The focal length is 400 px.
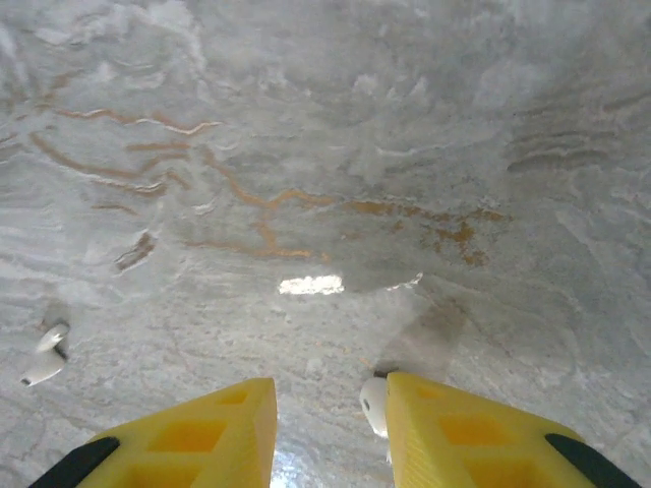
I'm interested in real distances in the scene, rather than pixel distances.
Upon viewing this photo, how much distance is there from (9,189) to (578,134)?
0.580 ft

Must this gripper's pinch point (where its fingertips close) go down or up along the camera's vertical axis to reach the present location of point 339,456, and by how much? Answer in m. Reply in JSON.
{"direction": "down", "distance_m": 0.039}

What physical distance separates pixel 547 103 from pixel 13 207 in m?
0.17

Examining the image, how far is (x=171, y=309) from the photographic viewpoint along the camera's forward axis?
138mm

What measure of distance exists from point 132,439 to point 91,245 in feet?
0.32

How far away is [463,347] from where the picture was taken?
103 mm

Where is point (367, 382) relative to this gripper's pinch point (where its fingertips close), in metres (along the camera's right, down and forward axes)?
(0.011, 0.006, 0.024)

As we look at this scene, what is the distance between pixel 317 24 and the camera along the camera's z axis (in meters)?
0.08

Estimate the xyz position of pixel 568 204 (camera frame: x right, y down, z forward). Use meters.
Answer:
(0.049, -0.008, 0.081)

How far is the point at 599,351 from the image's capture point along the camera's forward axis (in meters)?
0.09

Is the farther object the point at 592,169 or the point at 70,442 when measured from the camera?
the point at 70,442

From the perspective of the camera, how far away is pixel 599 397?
0.10m

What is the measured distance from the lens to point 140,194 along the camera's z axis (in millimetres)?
121

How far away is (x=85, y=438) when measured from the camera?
8.03 inches

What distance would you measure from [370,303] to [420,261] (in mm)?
19

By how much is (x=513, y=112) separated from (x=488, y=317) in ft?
0.16

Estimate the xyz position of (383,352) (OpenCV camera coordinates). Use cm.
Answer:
(1.6, 3.1, 11.3)

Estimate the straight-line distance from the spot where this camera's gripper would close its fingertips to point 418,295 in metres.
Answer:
0.03

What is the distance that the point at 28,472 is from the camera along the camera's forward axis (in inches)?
9.94

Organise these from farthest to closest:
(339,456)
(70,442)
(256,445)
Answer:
(70,442) > (339,456) > (256,445)

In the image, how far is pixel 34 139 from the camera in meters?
0.13

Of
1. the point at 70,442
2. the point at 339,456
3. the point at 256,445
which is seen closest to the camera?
the point at 256,445

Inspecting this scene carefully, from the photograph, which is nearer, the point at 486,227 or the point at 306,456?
the point at 486,227

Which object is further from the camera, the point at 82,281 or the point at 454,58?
the point at 82,281

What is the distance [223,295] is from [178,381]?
53 millimetres

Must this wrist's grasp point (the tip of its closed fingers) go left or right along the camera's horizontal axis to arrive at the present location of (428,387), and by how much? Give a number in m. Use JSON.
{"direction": "right", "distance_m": 0.020}

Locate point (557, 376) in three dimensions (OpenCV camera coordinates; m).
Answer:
(0.057, 0.033, 0.097)
